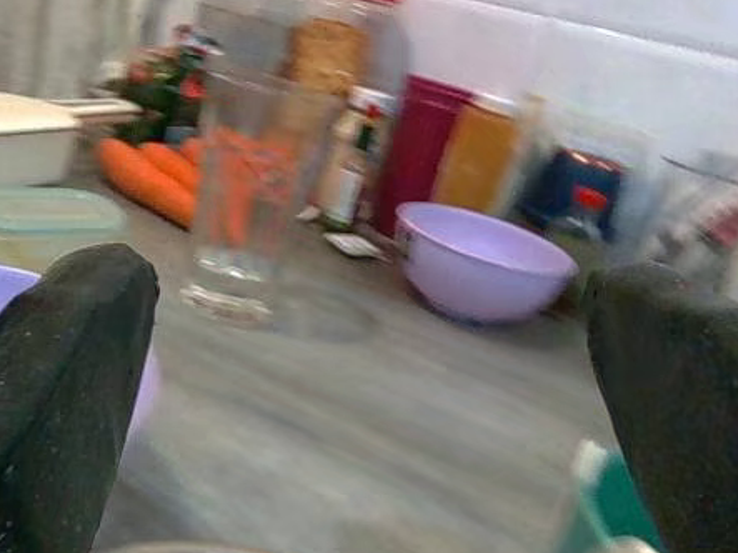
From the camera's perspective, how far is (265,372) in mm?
378

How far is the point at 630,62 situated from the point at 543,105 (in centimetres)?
8.7

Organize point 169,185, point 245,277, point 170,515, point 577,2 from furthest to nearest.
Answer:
1. point 577,2
2. point 169,185
3. point 245,277
4. point 170,515

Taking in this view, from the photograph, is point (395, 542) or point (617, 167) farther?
point (617, 167)

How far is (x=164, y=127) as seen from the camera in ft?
2.27

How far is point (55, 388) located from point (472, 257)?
43.0 cm

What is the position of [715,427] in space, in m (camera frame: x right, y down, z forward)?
(0.036, 0.015, 0.074)

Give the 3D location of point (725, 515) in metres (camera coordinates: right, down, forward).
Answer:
(0.036, 0.024, 0.074)

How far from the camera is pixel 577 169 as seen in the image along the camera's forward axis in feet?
1.94

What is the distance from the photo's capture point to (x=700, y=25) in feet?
1.99

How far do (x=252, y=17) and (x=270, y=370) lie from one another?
1.696 ft

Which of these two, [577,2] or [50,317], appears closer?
[50,317]

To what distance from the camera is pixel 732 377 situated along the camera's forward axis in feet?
0.23

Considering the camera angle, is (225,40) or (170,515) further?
(225,40)

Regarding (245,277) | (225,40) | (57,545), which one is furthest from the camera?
(225,40)

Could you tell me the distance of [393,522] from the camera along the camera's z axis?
29.5cm

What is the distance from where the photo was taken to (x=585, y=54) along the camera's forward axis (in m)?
0.65

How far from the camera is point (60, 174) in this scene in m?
0.55

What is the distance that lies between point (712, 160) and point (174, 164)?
18.36 inches

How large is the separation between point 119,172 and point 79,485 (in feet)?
1.82

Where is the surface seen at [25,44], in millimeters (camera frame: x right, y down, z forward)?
(-516, -350, 966)

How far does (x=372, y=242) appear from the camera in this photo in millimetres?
644

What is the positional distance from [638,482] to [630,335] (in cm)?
1.9
